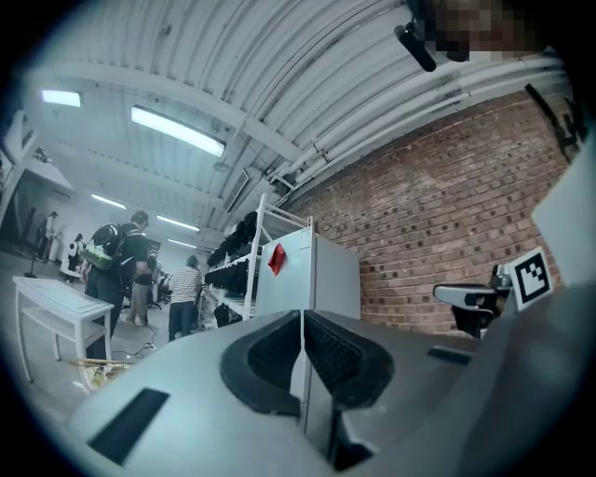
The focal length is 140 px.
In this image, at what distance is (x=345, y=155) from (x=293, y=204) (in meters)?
1.061

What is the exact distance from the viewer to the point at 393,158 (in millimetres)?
1022

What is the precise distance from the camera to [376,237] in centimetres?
101.4

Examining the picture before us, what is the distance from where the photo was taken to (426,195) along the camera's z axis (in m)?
0.774

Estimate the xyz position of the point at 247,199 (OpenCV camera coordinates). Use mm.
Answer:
(-894, -679, 2255)

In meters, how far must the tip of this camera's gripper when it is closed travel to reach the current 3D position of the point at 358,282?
0.943

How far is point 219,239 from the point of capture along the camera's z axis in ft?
13.244

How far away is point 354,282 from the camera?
886mm

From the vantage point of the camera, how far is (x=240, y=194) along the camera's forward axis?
7.155ft

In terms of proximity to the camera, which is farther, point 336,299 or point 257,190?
point 257,190

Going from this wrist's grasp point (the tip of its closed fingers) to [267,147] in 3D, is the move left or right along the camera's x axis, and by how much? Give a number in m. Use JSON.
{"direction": "left", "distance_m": 0.439}

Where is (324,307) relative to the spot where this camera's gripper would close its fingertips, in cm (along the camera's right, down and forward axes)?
(11.3, 28.2, 53.3)

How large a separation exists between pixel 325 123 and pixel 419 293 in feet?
5.930

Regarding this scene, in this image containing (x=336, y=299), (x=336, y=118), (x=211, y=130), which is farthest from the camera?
(x=211, y=130)

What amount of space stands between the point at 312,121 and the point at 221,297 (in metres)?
2.370

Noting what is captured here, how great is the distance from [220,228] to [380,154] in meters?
4.428

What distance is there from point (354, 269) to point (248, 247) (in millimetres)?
1074

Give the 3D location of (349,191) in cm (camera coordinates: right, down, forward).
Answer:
(50.5, -49.1, 133.9)

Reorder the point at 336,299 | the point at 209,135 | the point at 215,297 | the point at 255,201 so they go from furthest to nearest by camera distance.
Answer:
the point at 255,201 > the point at 215,297 > the point at 209,135 > the point at 336,299

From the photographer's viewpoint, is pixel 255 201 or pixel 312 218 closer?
pixel 312 218

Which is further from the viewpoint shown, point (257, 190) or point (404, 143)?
point (257, 190)

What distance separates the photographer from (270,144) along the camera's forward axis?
55.66 inches

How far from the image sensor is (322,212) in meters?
1.563

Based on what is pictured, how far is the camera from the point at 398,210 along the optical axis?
36.41 inches

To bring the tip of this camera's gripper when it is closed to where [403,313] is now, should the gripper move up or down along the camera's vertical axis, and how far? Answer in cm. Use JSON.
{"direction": "down", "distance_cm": 41.9}

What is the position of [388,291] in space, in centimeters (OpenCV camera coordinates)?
(60.9, 35.3, 83.8)

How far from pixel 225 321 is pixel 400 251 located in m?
1.456
